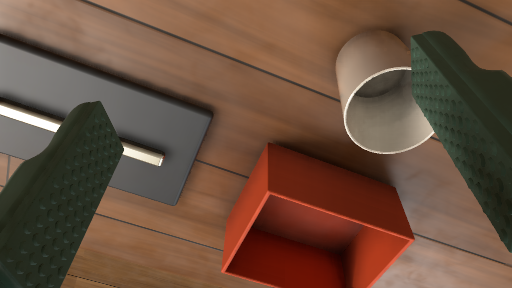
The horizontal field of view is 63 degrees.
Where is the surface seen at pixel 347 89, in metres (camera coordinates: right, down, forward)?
(0.066, -0.040, 0.306)

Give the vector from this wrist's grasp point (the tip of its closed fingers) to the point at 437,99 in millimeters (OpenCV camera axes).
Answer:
(51, 4, -29)

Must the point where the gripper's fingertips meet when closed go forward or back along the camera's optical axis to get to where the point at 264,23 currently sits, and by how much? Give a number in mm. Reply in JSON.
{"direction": "forward", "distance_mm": 208}

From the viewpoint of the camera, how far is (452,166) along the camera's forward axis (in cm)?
43.5

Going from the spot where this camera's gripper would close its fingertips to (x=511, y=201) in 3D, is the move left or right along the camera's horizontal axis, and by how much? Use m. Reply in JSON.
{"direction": "right", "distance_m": 0.050}

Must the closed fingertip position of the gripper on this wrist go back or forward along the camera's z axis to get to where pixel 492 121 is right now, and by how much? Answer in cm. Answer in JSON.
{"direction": "back", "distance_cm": 5.7}

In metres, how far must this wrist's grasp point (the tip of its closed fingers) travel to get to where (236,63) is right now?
0.237

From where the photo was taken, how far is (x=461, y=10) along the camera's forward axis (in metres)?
0.344

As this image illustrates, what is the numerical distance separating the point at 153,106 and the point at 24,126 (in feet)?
0.427

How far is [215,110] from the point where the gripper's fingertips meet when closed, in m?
0.261

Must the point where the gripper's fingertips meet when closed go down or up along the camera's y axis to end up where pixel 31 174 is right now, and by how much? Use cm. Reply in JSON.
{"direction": "down", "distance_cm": 2.4}

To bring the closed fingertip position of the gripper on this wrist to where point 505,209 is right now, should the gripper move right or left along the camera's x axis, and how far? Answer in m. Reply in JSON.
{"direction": "right", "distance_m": 0.050}

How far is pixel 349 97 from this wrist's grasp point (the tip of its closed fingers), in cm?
16.5

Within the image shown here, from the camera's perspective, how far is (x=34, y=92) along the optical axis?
38.4cm

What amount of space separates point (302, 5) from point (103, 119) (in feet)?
0.796

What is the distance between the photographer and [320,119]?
1.333ft

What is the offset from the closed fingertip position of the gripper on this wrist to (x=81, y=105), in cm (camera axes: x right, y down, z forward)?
(-5.9, 0.3, -0.1)

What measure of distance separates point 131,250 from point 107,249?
0.097 feet

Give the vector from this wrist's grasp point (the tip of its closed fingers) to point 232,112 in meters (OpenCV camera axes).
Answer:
(-0.022, -0.014, 0.259)

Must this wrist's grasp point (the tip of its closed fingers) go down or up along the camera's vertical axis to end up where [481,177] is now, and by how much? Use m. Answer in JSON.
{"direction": "down", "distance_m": 0.023}
